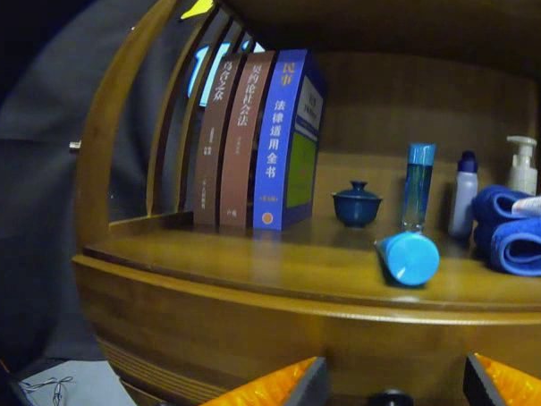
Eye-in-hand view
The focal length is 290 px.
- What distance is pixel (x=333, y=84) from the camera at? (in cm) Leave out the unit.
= 48
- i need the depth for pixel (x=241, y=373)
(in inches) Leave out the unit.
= 6
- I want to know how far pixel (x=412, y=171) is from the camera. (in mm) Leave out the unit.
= 352
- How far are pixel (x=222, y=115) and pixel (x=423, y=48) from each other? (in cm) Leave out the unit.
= 35
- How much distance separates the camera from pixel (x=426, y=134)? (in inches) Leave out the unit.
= 17
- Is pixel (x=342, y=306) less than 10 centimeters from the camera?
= No.
